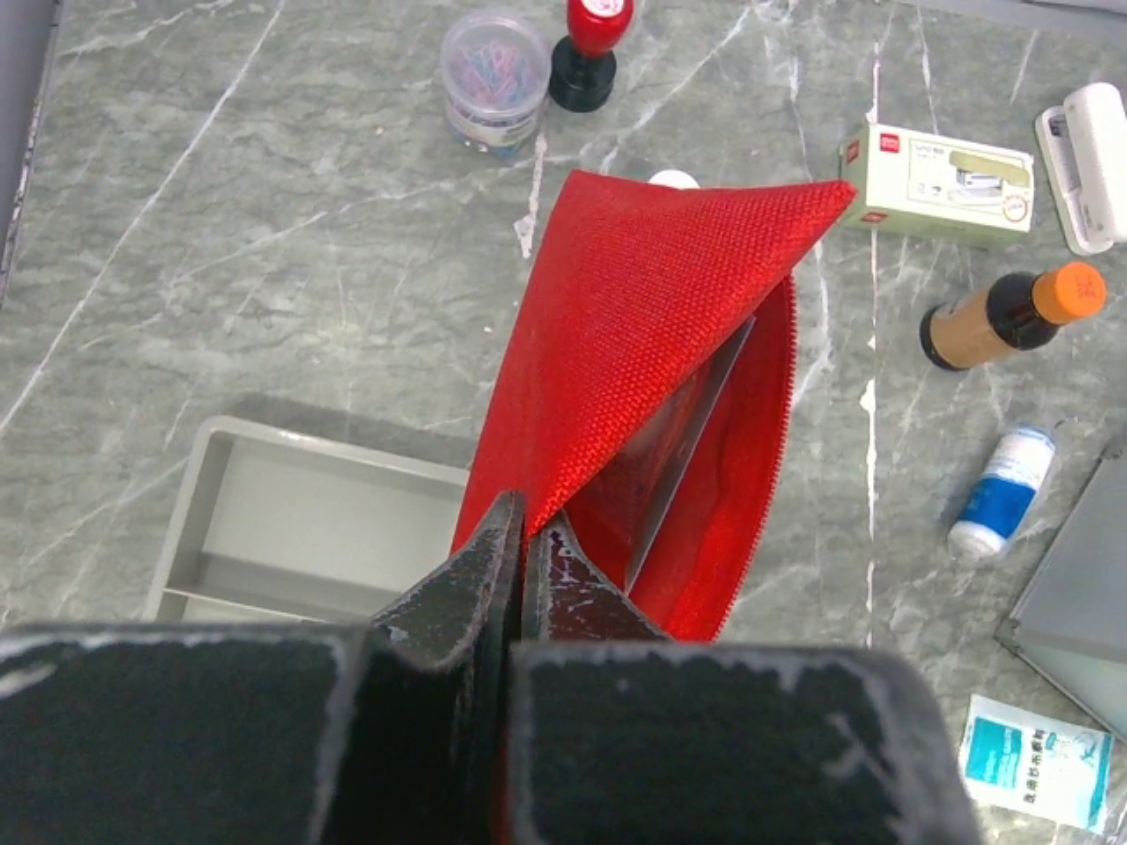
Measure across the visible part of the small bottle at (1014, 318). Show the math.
Actual size ≈ 4.1 cm
Endpoints: (1001, 278), (1025, 348)
Size in the image = √((1025 - 1001)² + (348 - 278)²) = 74 px
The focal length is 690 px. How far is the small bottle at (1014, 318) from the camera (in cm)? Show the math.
Depth = focal length · actual size / size in the image = 690 · 4.1 / 74 = 38.2 cm
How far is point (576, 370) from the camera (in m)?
0.133
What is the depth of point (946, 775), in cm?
3.3
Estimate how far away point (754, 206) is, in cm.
12.6
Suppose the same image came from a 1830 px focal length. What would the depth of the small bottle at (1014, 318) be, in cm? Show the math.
Depth = focal length · actual size / size in the image = 1830 · 4.1 / 74 = 101.4 cm
